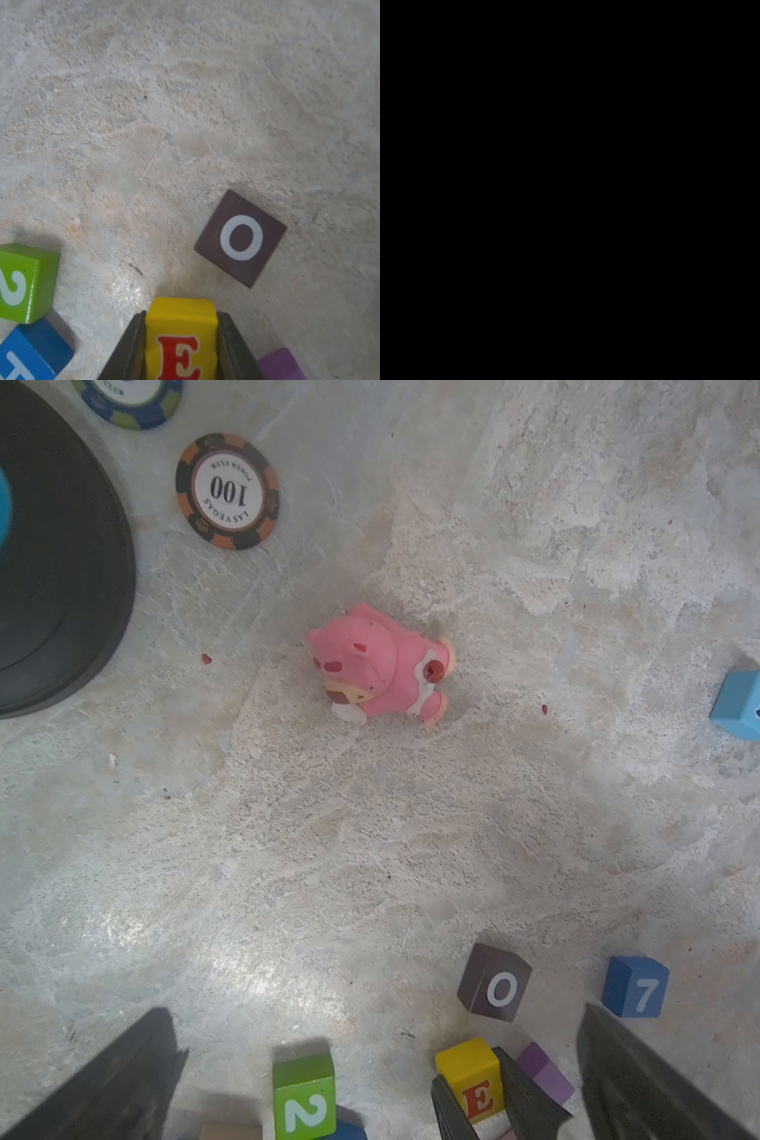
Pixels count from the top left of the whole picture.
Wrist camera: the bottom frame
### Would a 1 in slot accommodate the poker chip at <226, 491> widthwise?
nope

